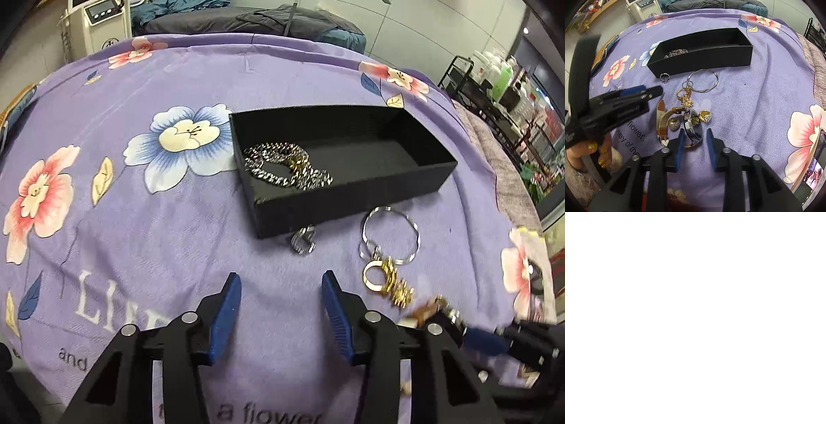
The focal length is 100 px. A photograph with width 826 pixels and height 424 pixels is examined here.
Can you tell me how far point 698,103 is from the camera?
148 mm

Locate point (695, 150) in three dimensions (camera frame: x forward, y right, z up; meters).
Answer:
(0.118, 0.001, -0.057)

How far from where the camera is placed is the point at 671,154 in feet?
0.246

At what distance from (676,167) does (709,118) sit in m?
0.078

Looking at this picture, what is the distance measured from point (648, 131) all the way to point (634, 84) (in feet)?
0.439

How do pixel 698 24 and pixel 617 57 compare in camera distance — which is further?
pixel 617 57

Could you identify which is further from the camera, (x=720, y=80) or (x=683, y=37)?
(x=683, y=37)

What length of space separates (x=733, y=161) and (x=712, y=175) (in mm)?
53

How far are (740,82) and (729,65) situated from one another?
40mm

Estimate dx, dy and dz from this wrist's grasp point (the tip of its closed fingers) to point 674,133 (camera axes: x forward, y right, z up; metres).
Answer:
(0.008, -0.031, -0.003)

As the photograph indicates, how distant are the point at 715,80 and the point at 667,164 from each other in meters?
0.140

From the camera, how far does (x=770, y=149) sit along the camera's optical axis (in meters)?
0.088

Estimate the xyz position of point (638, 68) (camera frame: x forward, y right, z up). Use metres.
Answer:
(0.243, -0.163, 0.107)

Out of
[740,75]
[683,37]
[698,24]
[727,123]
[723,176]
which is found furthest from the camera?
[698,24]

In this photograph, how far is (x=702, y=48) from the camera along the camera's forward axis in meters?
0.210

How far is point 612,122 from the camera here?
2.66 inches

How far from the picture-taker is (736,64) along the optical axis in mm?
158

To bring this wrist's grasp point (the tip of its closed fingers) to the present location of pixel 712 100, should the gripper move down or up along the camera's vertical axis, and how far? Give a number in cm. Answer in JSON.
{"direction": "up", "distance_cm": 4.4}

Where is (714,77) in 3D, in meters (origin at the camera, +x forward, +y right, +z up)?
(0.163, 0.032, 0.048)

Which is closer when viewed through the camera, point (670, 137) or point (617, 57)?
point (670, 137)

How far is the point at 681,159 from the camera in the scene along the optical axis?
115 millimetres

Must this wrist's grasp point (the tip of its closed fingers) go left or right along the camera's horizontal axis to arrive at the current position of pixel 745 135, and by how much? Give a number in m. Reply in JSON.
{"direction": "right", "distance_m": 0.061}

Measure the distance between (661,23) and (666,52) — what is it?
1.297ft

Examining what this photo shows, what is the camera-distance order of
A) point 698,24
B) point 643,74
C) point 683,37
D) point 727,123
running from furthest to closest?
point 698,24 → point 643,74 → point 683,37 → point 727,123

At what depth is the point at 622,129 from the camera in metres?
0.154

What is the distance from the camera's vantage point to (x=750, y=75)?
0.144 m

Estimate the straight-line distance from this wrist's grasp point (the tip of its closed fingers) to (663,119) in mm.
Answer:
48
